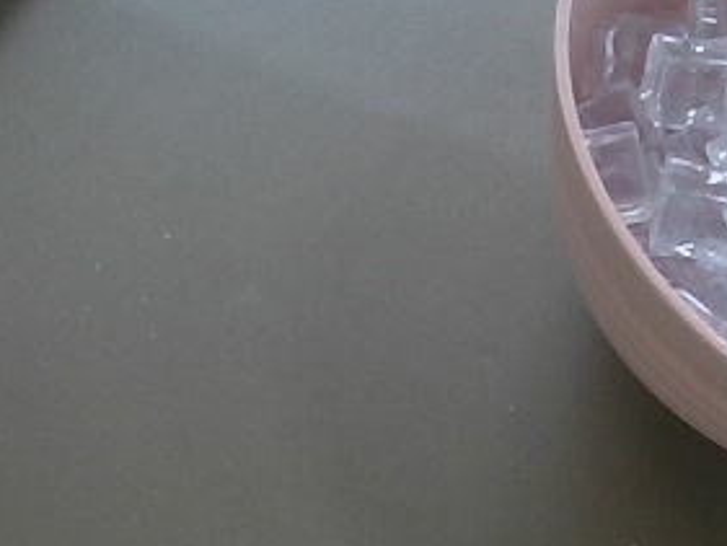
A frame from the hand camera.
(1) Give me the direct distance from the point at <130, 102> to the point at <122, 27>. (in metres) Leave out the unit.
Solution: 0.029
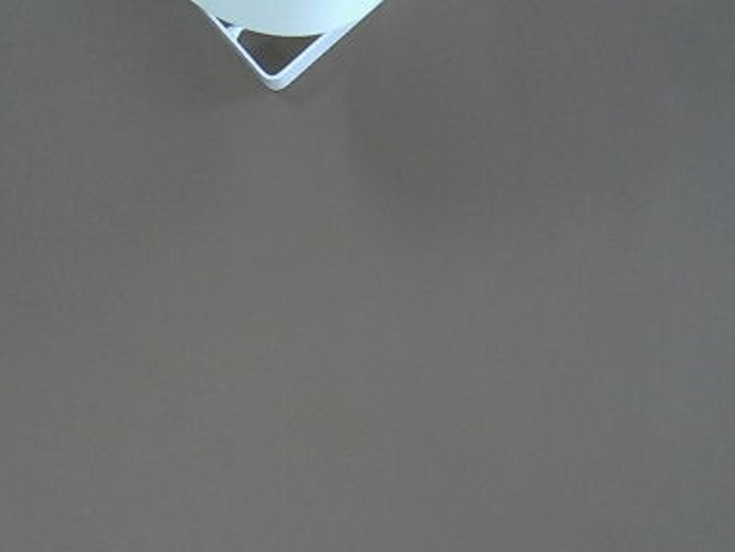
(2) Give me the direct distance from the point at <463, 122> to the point at <716, 423>. (in metres) Leave out the unit.
Solution: 0.155
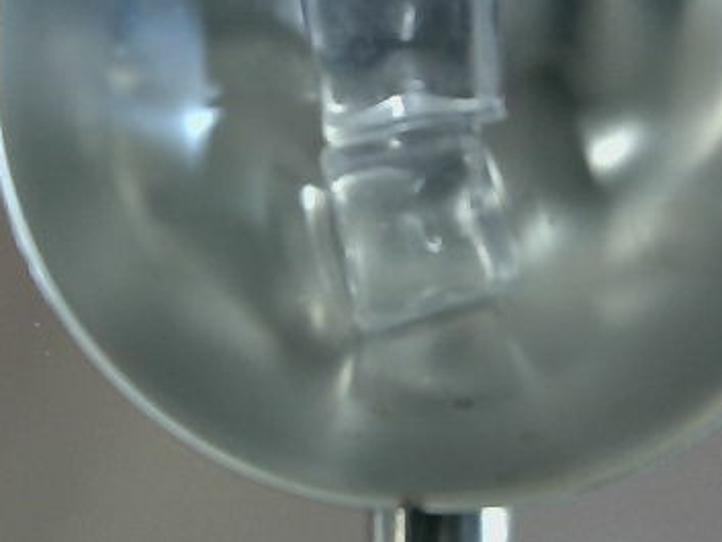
(3) Give me the direct distance from the point at <285, 203> to the point at <361, 471>. (in metres) Leave out the unit.
Solution: 0.031
